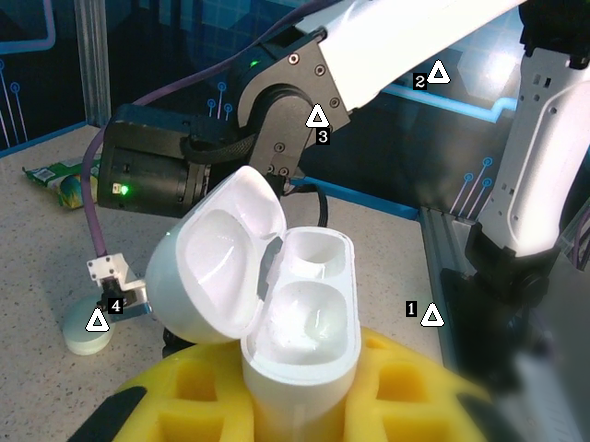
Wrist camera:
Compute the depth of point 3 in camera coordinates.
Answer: 0.223 metres.
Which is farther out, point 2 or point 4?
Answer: Point 2.
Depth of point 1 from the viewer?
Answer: 0.477 metres.
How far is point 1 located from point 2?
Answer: 0.413 metres.
